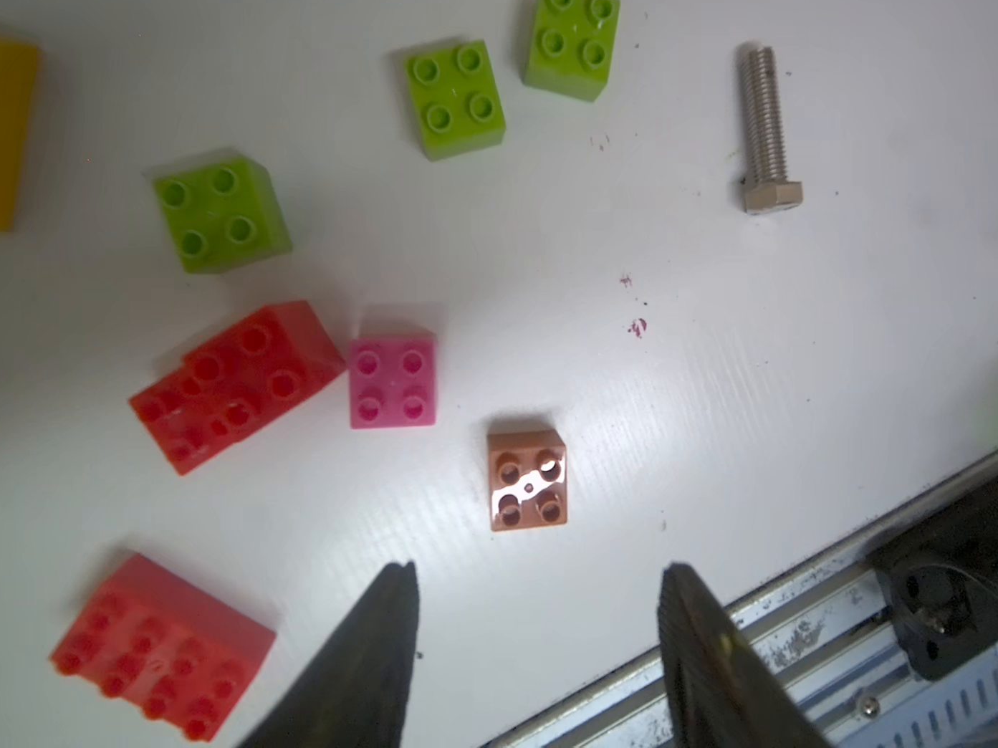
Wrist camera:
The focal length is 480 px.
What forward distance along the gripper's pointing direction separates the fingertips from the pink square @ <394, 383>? Along the gripper's pointing direction, the pink square @ <394, 383> lies ahead of the fingertips by 0.089 m.
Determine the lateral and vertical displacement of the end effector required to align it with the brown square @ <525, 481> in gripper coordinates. Aligning the claw with the brown square @ <525, 481> in the end effector's frame takes 0.006 m left and 0.053 m down.
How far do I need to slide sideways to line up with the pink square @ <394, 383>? The lateral offset of the pink square @ <394, 383> from the gripper fingertips is 0.055 m left.
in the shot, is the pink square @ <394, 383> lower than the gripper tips No.
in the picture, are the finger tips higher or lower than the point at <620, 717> The finger tips are higher in the picture.
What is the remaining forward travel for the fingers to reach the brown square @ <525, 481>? Along the gripper's pointing direction, the brown square @ <525, 481> lies ahead of the fingertips by 0.082 m.
